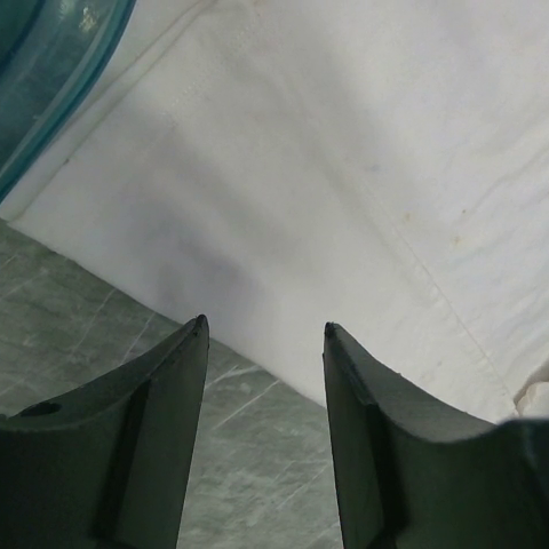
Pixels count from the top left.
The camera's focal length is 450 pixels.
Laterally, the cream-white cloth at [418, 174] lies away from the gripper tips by 7.9 centimeters to the right.
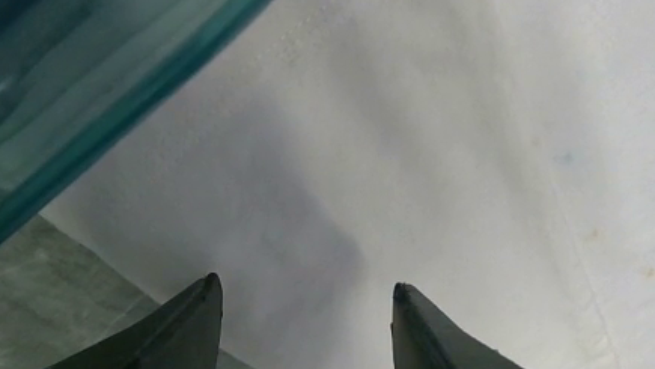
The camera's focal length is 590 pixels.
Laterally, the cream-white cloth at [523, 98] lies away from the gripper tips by 6.4 centimeters to the right.
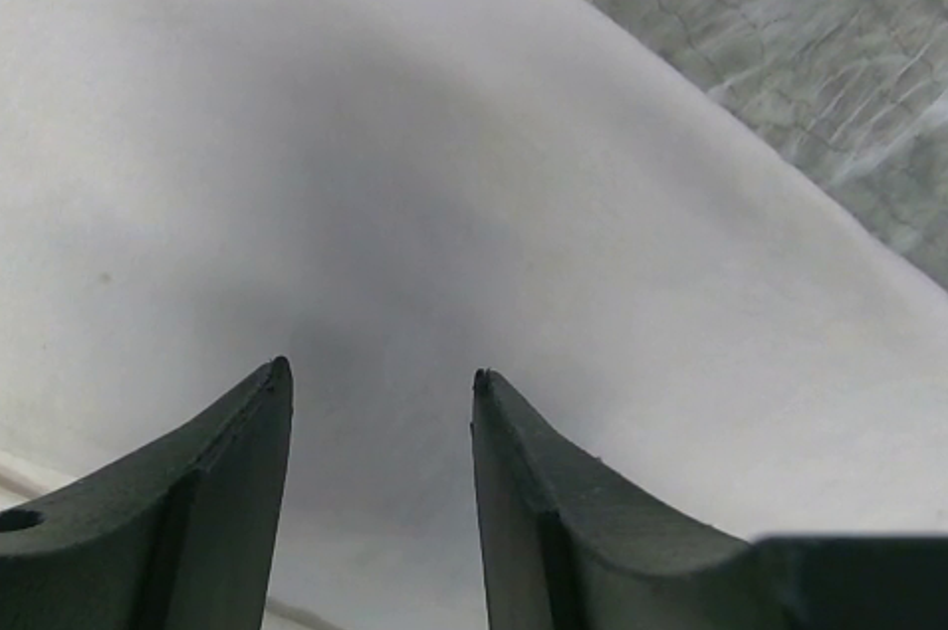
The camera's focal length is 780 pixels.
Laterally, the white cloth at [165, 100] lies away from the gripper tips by 3.8 centimeters to the left.
